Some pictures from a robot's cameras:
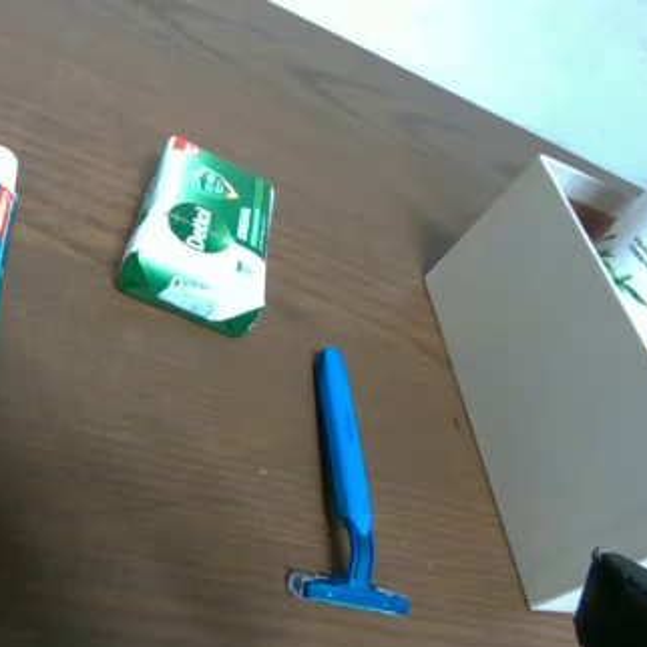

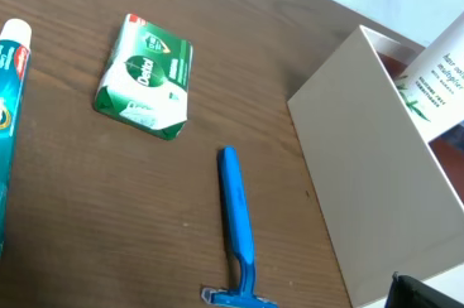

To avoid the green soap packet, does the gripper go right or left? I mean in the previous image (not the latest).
right
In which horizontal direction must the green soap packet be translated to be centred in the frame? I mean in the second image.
right
